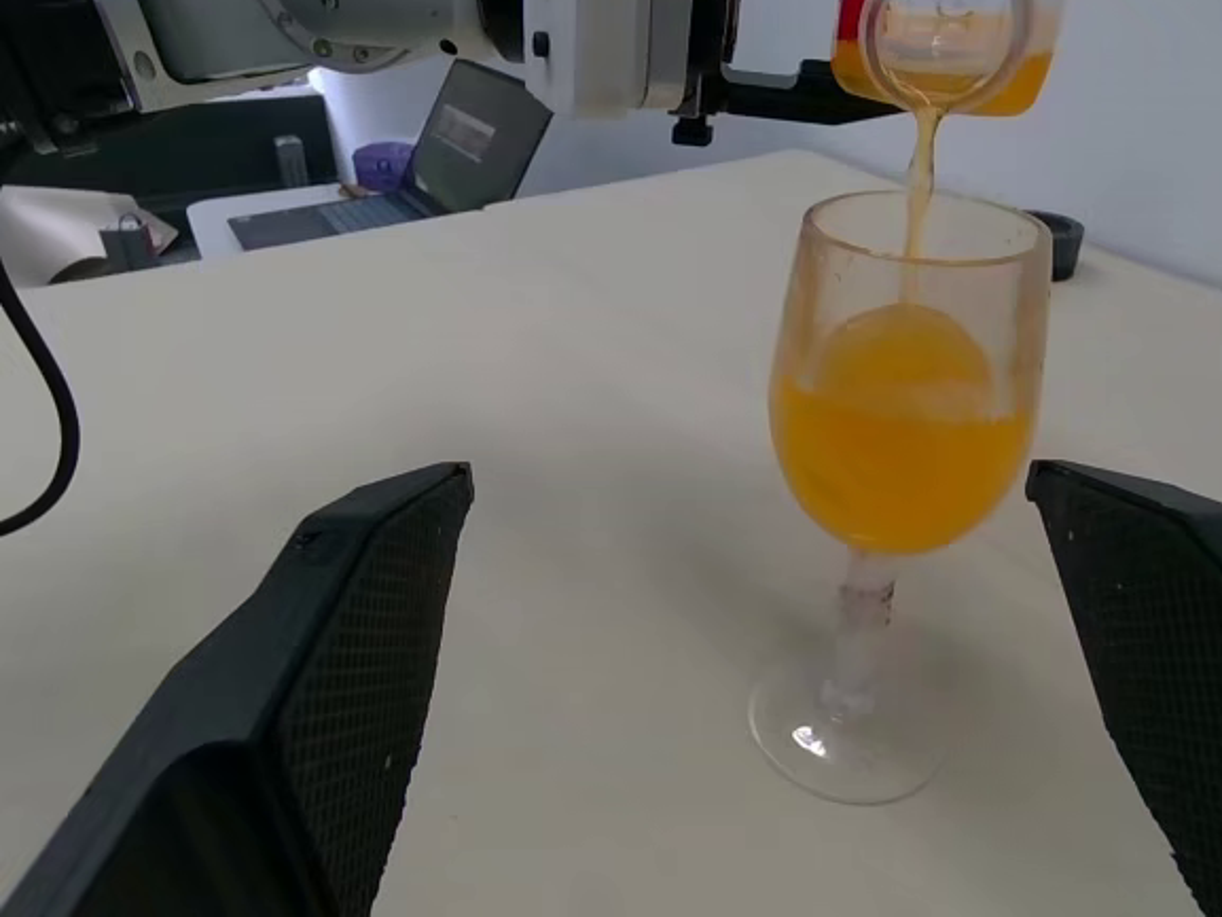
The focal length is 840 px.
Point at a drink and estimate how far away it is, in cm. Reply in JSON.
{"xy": [901, 450], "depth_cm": 19.8}
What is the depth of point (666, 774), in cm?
25.9
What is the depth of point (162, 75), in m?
0.239
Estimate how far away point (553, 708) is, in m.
0.279
